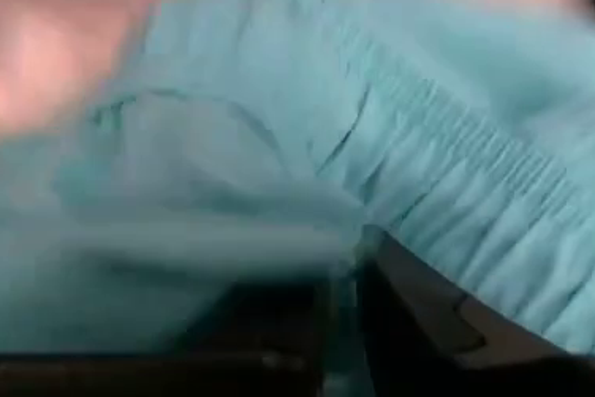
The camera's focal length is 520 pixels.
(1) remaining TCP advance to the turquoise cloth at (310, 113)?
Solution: About 4.1 cm.
